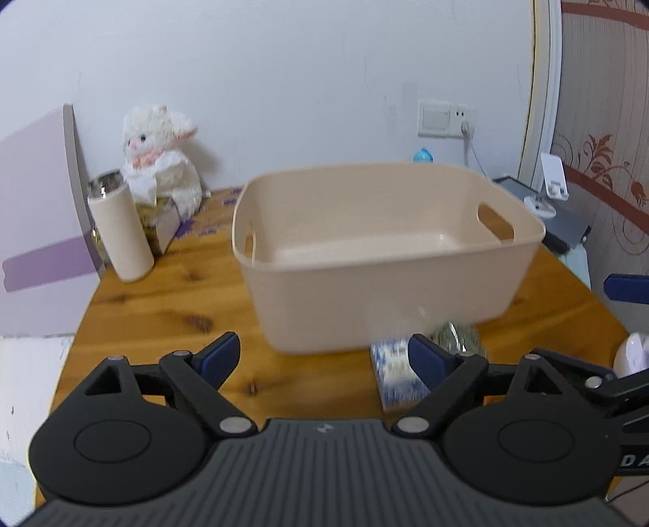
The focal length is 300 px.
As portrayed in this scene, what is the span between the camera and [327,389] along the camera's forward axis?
0.256 meters

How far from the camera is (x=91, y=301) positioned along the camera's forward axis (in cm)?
35.1

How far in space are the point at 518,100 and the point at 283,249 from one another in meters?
0.797

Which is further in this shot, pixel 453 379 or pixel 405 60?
pixel 405 60

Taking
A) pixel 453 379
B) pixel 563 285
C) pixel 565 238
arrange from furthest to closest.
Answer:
1. pixel 565 238
2. pixel 563 285
3. pixel 453 379

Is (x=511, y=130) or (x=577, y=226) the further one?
(x=511, y=130)

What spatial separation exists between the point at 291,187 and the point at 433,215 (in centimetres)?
20.9

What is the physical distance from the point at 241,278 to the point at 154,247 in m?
0.173

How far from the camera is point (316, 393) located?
0.252 meters

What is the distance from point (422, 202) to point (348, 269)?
0.255 m

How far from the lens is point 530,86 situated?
0.617 metres

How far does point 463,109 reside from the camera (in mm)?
639

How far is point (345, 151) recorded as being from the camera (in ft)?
2.152

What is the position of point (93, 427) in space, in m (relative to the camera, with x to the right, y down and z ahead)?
(-0.053, 0.037, 0.047)

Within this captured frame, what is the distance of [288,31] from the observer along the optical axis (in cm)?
46.7

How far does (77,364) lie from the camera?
260 millimetres

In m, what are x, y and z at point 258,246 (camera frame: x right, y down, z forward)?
(-0.078, -0.022, 0.352)

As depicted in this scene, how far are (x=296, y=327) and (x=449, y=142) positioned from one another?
0.673 meters

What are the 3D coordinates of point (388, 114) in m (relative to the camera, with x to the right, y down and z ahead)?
(0.144, -0.345, 0.620)

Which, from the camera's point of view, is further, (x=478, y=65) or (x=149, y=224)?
(x=478, y=65)

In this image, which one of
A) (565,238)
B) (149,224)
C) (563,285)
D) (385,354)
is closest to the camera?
(385,354)

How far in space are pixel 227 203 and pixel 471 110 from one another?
63.8cm

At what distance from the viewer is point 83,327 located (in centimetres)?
30.8
